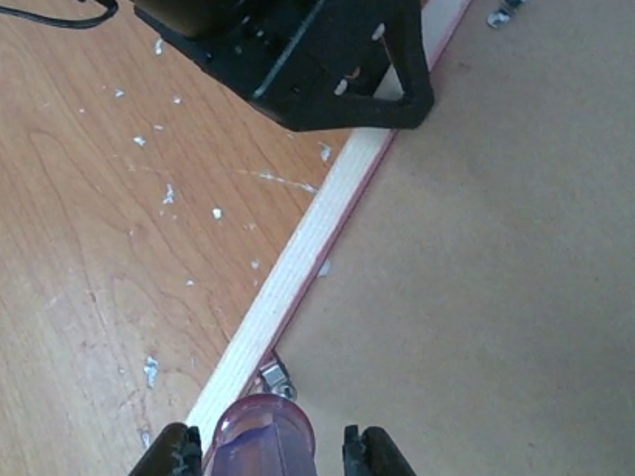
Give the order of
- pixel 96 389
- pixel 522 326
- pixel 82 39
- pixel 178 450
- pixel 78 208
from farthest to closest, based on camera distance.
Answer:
pixel 82 39
pixel 78 208
pixel 96 389
pixel 522 326
pixel 178 450

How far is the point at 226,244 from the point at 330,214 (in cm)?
5.0

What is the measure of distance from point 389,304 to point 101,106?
6.80 inches

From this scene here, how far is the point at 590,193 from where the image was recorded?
9.55 inches

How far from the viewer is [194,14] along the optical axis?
0.176 meters

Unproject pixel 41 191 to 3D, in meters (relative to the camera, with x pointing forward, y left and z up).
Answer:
(0.291, 0.137, 0.023)

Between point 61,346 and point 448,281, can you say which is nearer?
point 448,281

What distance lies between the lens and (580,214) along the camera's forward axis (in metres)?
0.242

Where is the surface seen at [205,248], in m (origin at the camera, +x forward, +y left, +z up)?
(0.269, 0.051, -0.005)

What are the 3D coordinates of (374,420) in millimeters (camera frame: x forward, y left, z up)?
(239, -22, -71)

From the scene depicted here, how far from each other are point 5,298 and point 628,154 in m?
0.279

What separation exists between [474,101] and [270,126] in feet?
0.294

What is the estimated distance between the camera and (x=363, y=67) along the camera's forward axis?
0.826 feet

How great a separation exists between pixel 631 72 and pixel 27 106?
28.1 centimetres

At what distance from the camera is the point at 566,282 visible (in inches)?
9.33

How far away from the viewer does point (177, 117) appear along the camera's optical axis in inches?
11.34

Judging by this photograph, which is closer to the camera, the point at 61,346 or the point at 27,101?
the point at 61,346

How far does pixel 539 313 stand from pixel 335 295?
7.9 centimetres

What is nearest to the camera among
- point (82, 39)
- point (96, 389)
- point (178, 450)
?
point (178, 450)

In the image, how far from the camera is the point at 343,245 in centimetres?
25.7

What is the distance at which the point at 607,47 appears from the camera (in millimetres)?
255

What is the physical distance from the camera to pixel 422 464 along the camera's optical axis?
0.232 metres

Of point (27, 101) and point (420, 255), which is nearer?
point (420, 255)
